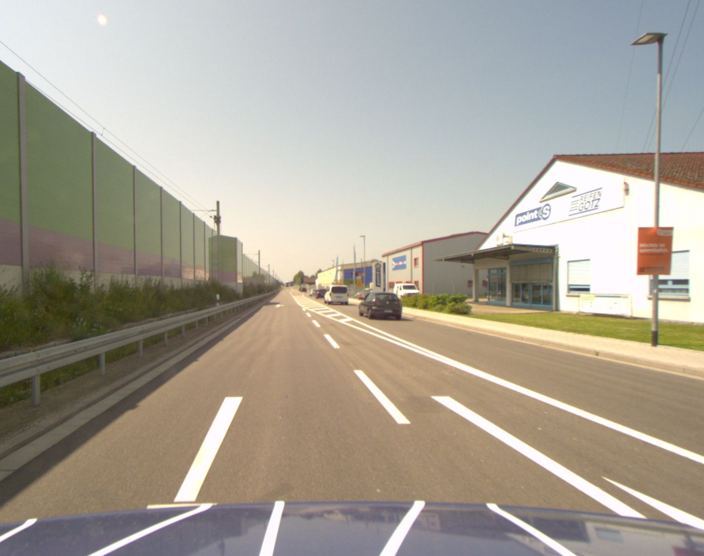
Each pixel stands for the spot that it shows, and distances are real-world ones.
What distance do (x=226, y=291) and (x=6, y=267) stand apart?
1043 inches

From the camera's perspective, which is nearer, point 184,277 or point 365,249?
point 184,277

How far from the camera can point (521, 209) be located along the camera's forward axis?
96.1 ft

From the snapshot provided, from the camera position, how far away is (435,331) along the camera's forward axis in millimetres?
17080

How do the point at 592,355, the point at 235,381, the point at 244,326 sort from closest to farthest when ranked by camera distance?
the point at 235,381 → the point at 592,355 → the point at 244,326

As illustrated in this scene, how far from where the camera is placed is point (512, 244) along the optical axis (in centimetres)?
2543

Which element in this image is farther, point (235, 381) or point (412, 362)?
point (412, 362)

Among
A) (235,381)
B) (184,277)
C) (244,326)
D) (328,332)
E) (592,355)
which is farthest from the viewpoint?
(184,277)

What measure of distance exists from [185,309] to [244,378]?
13112 millimetres

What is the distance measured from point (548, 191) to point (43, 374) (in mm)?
27126

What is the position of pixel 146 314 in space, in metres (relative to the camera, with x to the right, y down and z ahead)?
(-7.62, 1.33, 14.10)

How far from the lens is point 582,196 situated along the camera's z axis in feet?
78.2

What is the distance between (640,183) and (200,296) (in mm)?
22222

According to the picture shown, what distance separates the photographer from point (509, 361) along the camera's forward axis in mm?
10562

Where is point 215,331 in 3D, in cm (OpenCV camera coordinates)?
(-552, 211, 1562)

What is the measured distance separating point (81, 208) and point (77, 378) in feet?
22.1

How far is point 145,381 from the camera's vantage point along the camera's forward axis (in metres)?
7.25

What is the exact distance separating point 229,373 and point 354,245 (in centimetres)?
5331

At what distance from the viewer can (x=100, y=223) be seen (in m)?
12.7

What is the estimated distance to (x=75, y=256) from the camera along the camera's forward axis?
11.1m

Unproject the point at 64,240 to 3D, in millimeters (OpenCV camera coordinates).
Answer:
(-8140, -1079, 10473)

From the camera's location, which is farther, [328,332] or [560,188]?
[560,188]

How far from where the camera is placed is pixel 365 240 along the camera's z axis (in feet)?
163
